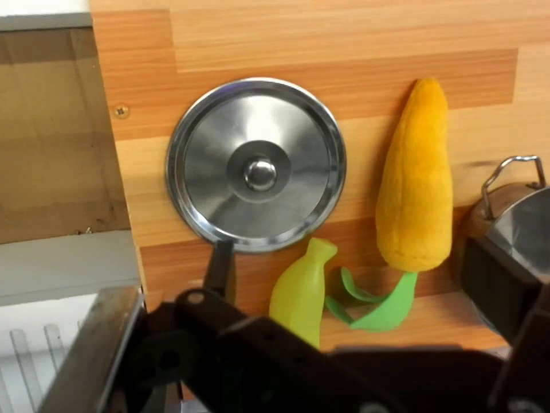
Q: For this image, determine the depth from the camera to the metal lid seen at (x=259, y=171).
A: roughly 9.2 inches
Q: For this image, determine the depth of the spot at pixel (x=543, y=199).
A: roughly 9.5 inches
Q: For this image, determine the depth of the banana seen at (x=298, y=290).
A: roughly 9.5 inches
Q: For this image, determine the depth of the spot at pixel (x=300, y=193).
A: roughly 9.5 inches
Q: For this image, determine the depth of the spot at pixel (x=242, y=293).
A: roughly 10.2 inches
